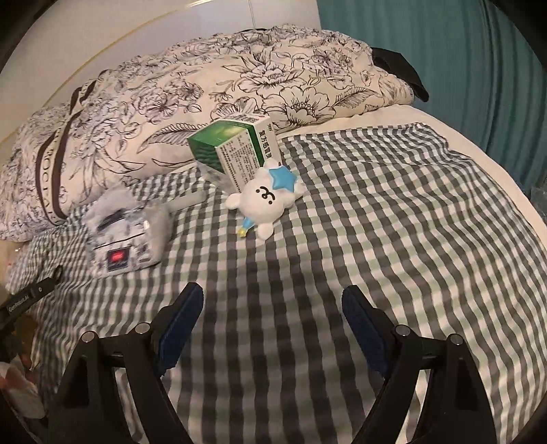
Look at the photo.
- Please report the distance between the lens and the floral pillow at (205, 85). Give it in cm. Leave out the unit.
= 31.0
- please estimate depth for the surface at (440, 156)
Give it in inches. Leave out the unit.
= 8.7
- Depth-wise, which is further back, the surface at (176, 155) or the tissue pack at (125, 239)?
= surface at (176, 155)
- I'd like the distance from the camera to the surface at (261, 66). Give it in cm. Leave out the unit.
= 32.7
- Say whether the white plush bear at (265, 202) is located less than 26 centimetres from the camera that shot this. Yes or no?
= yes
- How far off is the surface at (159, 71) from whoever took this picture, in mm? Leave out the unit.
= 336
